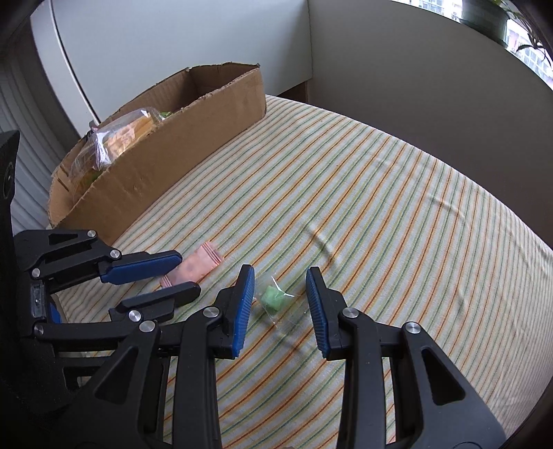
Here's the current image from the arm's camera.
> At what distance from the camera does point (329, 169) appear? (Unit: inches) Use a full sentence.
Relative to the camera, point (329, 169) sits at a depth of 6.8 in.
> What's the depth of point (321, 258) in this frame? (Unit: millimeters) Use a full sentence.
The depth of point (321, 258) is 132 mm.
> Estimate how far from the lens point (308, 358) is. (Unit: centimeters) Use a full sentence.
Looking through the camera, point (308, 358) is about 9.9 cm away.
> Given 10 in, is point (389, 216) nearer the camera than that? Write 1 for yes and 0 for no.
1
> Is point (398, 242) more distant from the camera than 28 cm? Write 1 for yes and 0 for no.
0
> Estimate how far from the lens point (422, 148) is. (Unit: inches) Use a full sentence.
Relative to the camera, point (422, 148) sits at a depth of 20.1 in.
